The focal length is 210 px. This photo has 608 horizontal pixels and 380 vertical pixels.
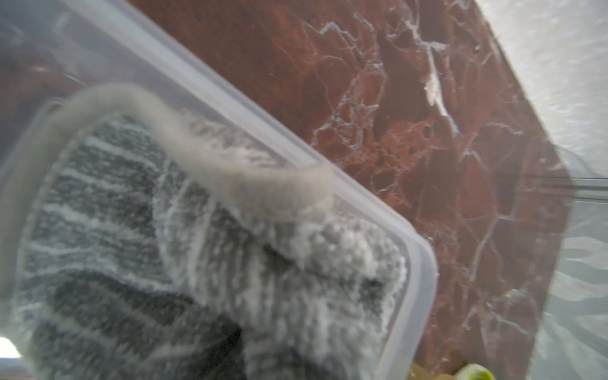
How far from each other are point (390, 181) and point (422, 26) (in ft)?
0.40

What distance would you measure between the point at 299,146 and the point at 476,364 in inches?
13.79

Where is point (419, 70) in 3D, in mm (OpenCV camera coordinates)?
(103, -95, 179)

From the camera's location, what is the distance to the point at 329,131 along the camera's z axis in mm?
144

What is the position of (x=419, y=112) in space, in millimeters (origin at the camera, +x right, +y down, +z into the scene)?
(105, -63, 183)

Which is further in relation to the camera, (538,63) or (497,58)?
(538,63)

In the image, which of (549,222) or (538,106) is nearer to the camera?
(538,106)

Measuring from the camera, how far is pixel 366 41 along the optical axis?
152mm

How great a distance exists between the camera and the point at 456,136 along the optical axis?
21.0 centimetres

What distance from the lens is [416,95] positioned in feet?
0.59

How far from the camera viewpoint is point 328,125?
144mm

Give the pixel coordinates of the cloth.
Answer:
(197, 263)

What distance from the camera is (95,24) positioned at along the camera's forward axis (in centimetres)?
8.9

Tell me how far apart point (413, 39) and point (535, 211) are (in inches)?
12.83

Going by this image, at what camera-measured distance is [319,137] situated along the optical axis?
0.14 m

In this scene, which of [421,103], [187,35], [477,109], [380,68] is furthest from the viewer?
[477,109]

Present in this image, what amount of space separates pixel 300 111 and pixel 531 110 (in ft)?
1.13

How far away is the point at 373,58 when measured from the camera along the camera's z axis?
15.6 centimetres
